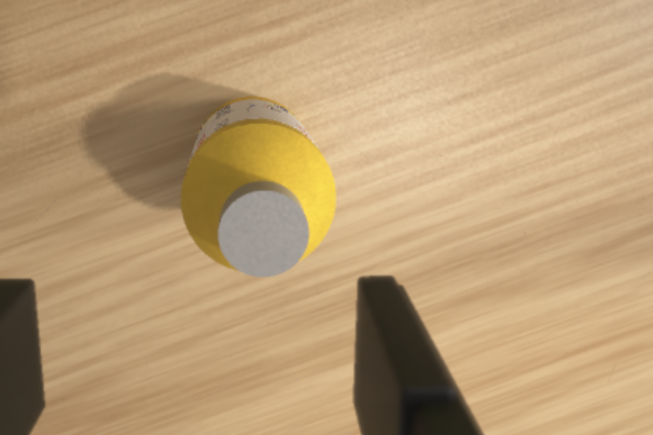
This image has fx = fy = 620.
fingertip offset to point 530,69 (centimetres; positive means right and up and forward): [15.7, 2.6, 23.8]
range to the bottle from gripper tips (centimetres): 10.2
